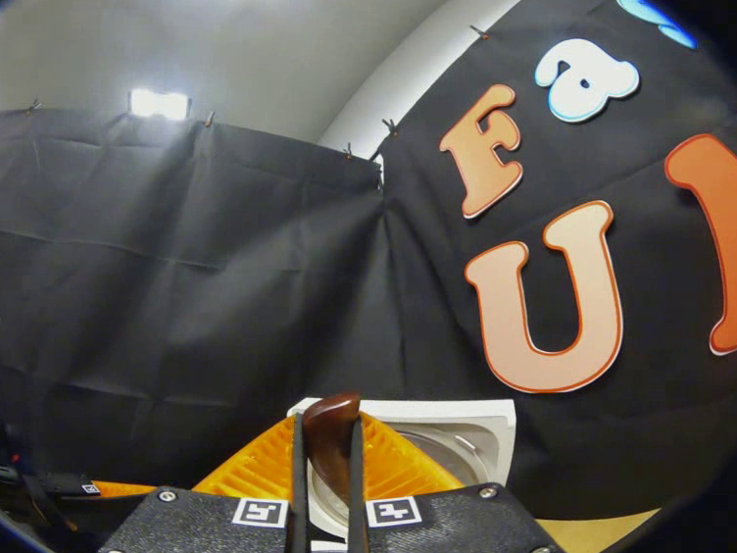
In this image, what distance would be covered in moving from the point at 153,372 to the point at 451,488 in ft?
2.352

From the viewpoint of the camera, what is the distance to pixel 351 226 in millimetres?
1017

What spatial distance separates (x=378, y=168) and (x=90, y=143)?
117.9cm

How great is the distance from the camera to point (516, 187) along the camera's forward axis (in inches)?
21.70

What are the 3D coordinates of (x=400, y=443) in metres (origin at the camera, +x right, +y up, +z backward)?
(0.015, -0.074, -0.107)

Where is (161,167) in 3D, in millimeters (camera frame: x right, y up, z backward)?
(-646, 403, -780)

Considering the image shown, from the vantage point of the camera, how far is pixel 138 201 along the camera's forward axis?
0.700m

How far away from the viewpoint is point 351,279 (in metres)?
0.898

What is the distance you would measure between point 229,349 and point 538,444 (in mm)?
699

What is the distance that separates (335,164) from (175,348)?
38.27 inches

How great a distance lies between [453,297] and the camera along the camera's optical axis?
0.724 m

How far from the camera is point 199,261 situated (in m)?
0.743

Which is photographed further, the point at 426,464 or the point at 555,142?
the point at 555,142

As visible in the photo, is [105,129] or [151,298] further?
[105,129]

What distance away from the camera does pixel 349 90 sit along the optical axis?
169.2 cm

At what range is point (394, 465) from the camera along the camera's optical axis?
0.093m

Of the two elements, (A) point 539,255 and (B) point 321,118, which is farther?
(B) point 321,118

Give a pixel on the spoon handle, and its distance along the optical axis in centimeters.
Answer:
(331, 438), 11.7 centimeters
